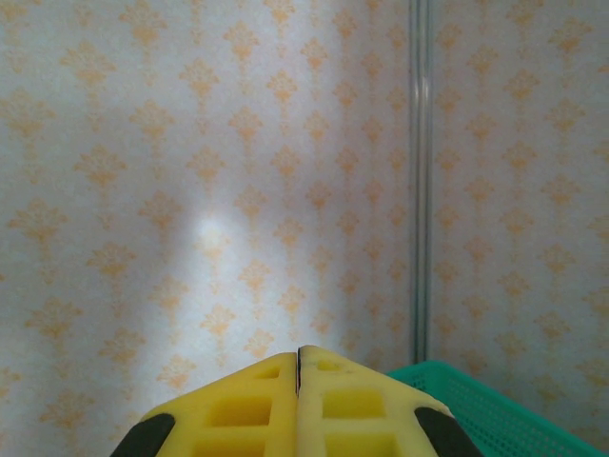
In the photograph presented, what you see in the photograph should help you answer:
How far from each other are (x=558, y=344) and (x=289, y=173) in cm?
56.8

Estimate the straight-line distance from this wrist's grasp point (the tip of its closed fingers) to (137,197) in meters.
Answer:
0.47

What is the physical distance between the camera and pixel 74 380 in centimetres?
47.9

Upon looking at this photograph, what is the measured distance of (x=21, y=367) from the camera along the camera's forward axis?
1.455 ft

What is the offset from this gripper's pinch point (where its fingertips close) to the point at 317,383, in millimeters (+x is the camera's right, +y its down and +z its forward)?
(2, -5, -21)

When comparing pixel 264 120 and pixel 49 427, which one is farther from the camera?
pixel 264 120

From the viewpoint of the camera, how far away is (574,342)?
645mm

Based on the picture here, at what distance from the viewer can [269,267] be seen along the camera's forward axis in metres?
0.64

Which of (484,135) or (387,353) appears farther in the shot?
(387,353)

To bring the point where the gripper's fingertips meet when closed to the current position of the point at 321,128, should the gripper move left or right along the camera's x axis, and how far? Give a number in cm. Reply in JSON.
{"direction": "right", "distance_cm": 3.7}

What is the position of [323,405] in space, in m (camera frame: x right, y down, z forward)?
(0.004, 0.032, 0.068)

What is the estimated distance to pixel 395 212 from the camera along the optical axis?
818mm

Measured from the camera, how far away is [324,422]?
6.1cm

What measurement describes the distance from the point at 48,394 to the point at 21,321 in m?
0.10

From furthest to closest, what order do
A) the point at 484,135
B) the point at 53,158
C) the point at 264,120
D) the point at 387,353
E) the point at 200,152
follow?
the point at 387,353 > the point at 484,135 > the point at 264,120 > the point at 200,152 > the point at 53,158

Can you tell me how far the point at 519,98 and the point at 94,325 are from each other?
77.6 cm

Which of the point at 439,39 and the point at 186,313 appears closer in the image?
the point at 186,313

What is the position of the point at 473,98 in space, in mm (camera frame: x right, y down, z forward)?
(342, -257, 732)

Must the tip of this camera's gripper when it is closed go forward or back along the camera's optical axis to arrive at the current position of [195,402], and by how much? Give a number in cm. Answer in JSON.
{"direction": "back", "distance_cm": 2.7}

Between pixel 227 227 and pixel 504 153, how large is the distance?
528 mm

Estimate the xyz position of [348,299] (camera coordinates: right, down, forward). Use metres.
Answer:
(0.099, 0.142, 0.762)

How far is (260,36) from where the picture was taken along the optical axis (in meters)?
0.59

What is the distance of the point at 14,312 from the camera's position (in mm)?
435

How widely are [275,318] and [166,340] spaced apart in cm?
18.9

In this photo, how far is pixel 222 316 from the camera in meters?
0.60

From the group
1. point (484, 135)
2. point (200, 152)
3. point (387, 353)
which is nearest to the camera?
point (200, 152)

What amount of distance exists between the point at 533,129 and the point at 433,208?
24.6 cm
